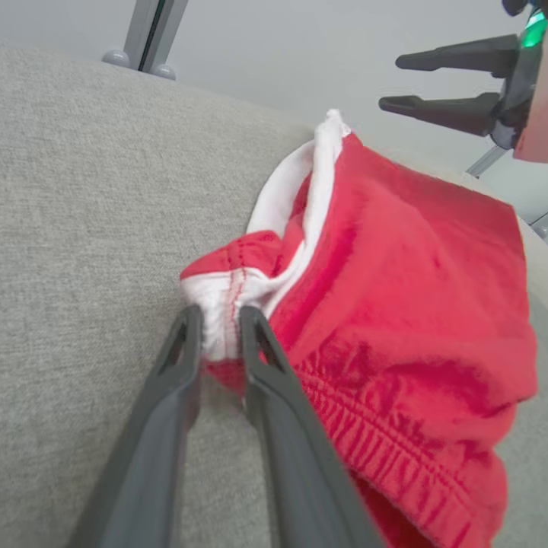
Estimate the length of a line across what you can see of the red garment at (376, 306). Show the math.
Real size ≈ 14.6 cm
Opposite edges: (259, 196), (508, 430)
Size in pixels = √((508 − 259)² + (430 − 196)²) = 342 px
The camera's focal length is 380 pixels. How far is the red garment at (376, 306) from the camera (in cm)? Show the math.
Distance = focal length × real size / size in pixels = 380 × 14.6 / 342 = 16.2 cm
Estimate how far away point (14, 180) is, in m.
0.137
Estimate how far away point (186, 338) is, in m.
0.092
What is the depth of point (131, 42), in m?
0.515
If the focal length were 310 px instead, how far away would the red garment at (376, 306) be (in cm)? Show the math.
Distance = focal length × real size / size in pixels = 310 × 14.6 / 342 = 13.2 cm
